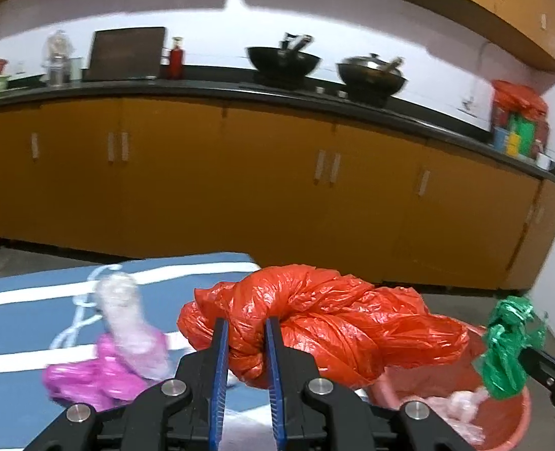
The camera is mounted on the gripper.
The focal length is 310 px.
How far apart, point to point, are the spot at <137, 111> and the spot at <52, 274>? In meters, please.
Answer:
About 0.768 meters.
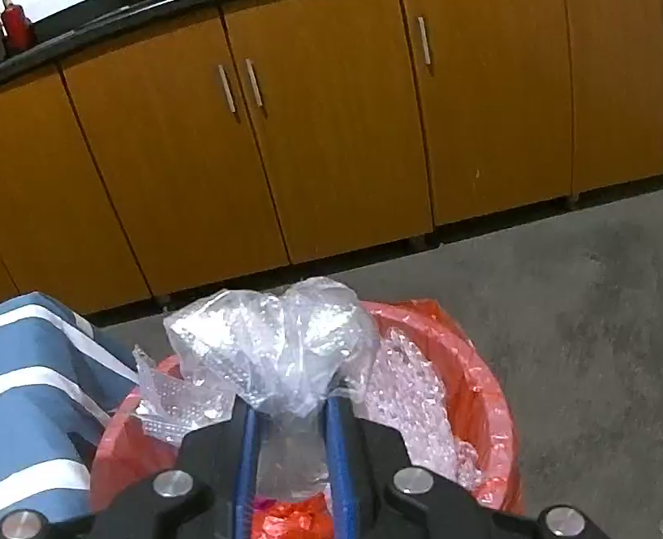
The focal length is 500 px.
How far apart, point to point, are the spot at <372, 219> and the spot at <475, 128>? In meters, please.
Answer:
About 0.340 meters.
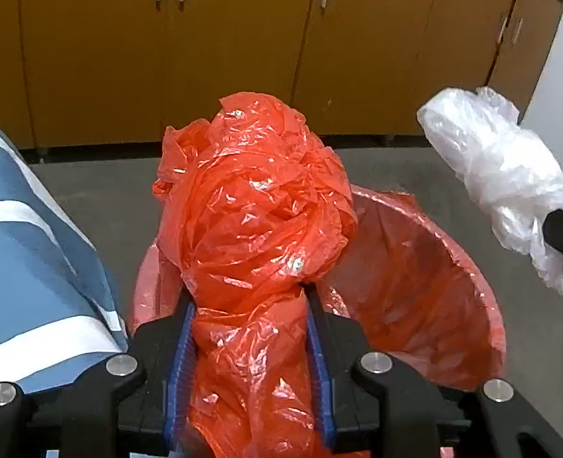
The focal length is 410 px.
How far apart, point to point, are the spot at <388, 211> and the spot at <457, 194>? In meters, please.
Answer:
About 1.076 meters.
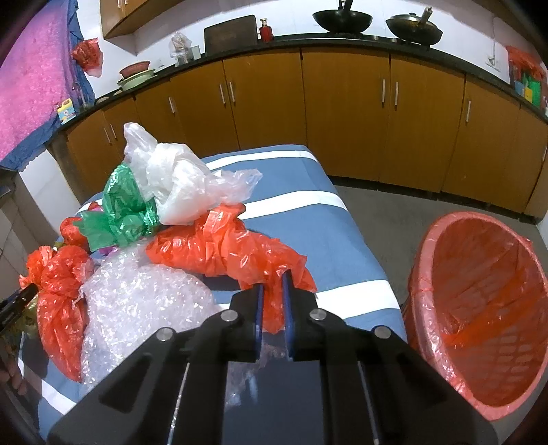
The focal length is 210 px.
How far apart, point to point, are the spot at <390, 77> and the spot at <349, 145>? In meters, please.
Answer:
About 0.401 meters.
